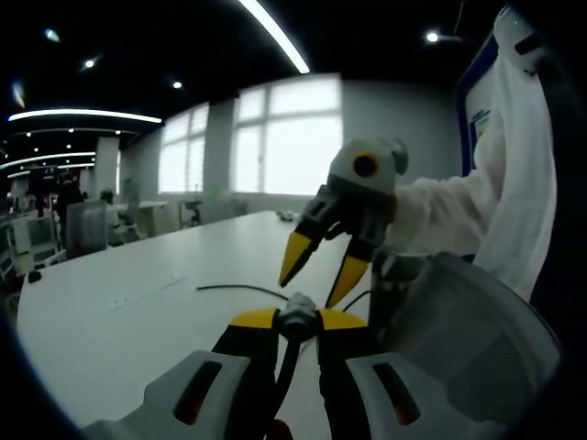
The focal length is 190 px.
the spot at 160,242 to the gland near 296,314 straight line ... 1.1 m
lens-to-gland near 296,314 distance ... 0.1 m
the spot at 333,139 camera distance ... 2.2 m
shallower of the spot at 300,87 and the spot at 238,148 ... The spot at 300,87
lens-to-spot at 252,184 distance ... 2.7 m
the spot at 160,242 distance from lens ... 0.9 m
